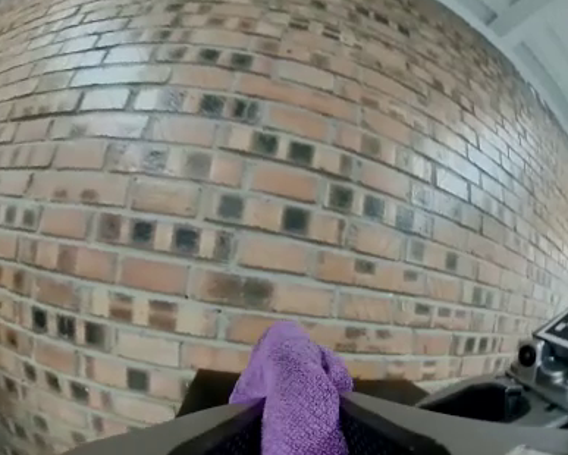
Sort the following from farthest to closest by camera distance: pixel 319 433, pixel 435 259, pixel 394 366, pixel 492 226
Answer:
pixel 492 226 → pixel 435 259 → pixel 394 366 → pixel 319 433

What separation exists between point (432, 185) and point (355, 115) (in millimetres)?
221

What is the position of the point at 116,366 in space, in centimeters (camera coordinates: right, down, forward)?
(-28.8, 21.7, 27.4)

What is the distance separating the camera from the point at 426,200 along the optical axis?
0.426m

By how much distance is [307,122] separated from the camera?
0.406 meters

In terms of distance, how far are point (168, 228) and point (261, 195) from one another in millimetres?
158

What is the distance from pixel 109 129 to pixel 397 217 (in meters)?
0.560

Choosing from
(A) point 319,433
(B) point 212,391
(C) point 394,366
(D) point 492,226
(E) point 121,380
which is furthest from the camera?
(D) point 492,226

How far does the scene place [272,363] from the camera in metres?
0.088

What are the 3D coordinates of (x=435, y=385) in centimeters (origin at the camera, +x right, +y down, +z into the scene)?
(35.0, 34.5, 35.7)

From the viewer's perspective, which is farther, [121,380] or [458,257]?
[458,257]

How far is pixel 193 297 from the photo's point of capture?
1.048 ft

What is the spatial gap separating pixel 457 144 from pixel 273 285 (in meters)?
0.573

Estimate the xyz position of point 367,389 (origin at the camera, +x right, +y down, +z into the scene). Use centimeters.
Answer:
(14.0, 26.4, 28.7)

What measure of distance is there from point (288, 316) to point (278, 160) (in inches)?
10.34

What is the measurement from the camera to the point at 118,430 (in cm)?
24.2

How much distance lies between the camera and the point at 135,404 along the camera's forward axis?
0.864 feet

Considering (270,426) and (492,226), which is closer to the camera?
(270,426)

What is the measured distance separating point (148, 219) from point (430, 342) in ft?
1.938

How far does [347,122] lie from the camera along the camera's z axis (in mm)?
422

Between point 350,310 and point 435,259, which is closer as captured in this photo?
point 350,310

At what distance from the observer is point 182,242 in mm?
332

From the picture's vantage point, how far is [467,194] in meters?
0.458
